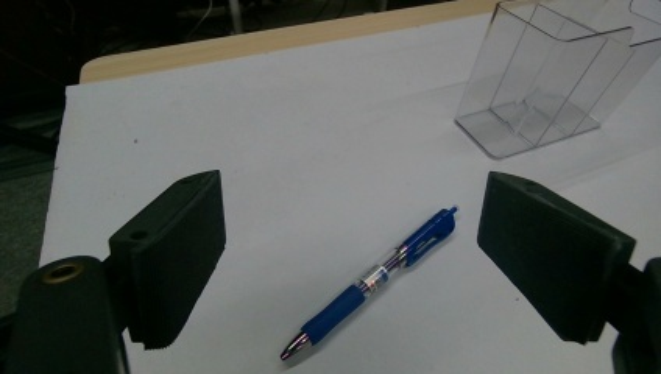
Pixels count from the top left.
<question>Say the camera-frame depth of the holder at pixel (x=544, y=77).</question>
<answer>21.5 centimetres from the camera.</answer>
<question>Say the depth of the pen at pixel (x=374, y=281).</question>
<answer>19.1 centimetres from the camera.</answer>
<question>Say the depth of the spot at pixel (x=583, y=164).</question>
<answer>27.0 centimetres from the camera.</answer>
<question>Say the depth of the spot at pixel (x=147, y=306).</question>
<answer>6.7 centimetres from the camera.</answer>
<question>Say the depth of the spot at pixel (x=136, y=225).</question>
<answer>7.1 centimetres from the camera.</answer>
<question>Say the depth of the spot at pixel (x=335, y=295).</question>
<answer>19.5 centimetres from the camera.</answer>
